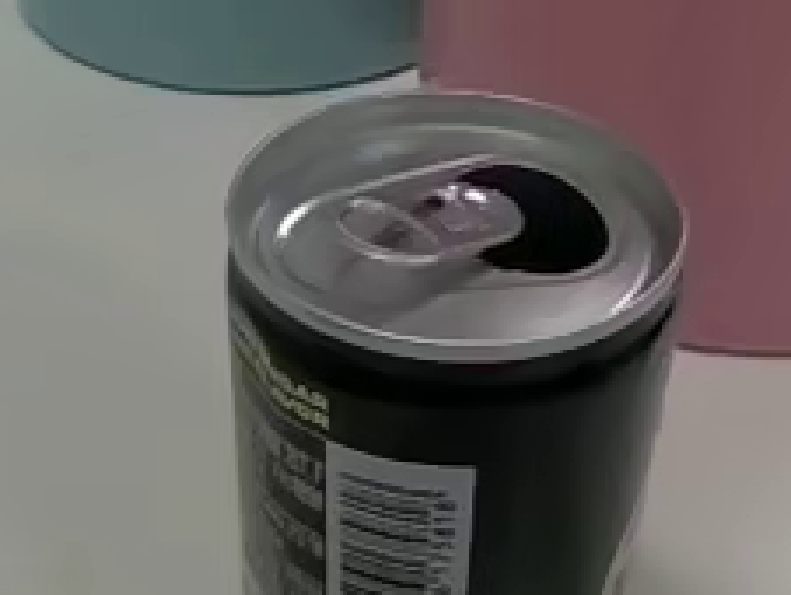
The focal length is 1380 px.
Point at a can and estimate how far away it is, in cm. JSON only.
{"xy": [453, 383], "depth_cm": 13.8}
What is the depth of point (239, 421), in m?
0.161
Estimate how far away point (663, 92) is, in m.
0.265
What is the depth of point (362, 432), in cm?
14.3
